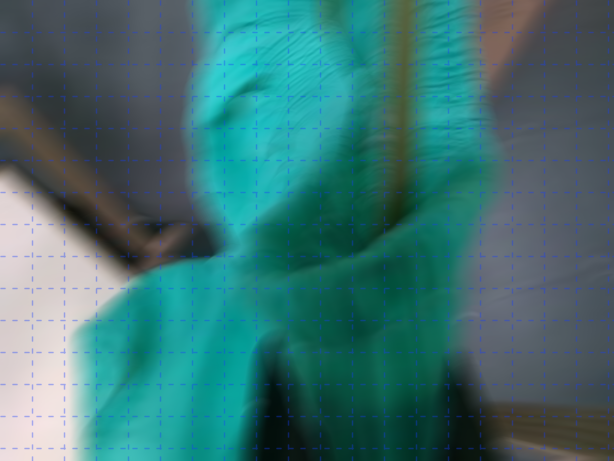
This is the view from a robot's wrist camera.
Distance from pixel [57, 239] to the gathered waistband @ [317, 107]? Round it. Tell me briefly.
Straight line: 30 cm.

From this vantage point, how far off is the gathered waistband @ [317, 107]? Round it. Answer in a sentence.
The depth is 11 cm.

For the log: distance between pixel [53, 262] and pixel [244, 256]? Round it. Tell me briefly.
Best guess: 32 cm.

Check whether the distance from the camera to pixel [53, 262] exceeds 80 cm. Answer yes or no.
no

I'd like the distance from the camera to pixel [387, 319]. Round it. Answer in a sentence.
It's roughly 6 cm from the lens.

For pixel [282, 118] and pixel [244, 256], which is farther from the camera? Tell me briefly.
Pixel [282, 118].

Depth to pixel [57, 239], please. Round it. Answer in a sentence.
The depth is 32 cm.

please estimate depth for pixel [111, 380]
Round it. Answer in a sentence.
I'd estimate 27 cm.

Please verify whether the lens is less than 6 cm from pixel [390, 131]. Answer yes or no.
no

